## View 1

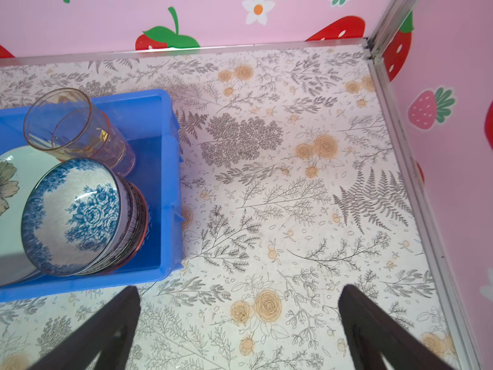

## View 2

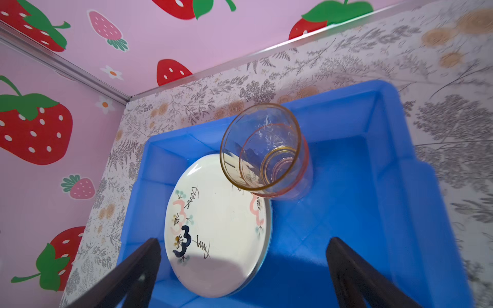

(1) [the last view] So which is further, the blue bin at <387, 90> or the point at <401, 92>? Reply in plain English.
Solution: Checking the blue bin at <387, 90> against the point at <401, 92>, the farther from the camera turns out to be the point at <401, 92>.
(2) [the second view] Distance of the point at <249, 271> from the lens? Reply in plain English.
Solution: The point at <249, 271> lies at roughly 22.0 cm from the camera.
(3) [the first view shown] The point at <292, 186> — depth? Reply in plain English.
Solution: In camera coordinates, the point at <292, 186> has a depth of 35.8 cm.
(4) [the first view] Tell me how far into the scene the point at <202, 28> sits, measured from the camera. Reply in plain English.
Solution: The camera is separated from the point at <202, 28> by 43.6 cm.
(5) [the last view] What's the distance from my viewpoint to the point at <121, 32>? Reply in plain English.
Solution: Measured from the camera, the point at <121, 32> is 42.3 cm away.
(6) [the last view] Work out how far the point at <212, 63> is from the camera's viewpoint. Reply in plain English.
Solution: In camera coordinates, the point at <212, 63> has a depth of 46.7 cm.
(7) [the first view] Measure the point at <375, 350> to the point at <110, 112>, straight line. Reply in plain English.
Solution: The distance of the point at <375, 350> from the point at <110, 112> is about 38.2 cm.
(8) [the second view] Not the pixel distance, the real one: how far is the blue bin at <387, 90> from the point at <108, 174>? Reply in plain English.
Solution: The Euclidean distance from the blue bin at <387, 90> to the point at <108, 174> measures 70.1 cm.
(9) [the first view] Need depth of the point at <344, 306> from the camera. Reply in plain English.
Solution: The camera sees the point at <344, 306> at a depth of 9.4 cm.
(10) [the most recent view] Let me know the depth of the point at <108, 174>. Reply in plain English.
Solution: Measured from the camera, the point at <108, 174> is 55.4 cm away.
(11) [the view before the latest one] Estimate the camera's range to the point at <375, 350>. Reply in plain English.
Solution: The range from the camera to the point at <375, 350> is 7.8 cm.
